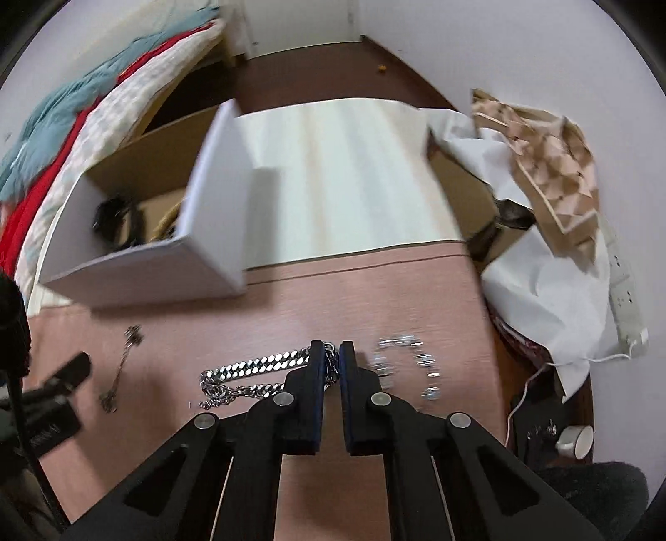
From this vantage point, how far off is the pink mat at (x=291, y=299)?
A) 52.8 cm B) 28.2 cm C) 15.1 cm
C)
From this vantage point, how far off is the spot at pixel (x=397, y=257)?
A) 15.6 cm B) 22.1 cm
A)
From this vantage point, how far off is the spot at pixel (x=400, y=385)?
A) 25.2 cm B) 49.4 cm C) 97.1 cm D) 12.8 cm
D)
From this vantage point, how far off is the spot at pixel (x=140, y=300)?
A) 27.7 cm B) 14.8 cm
B)
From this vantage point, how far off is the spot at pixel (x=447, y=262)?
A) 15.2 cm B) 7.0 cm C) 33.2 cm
A)
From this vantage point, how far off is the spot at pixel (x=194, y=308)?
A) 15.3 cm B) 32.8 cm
A)
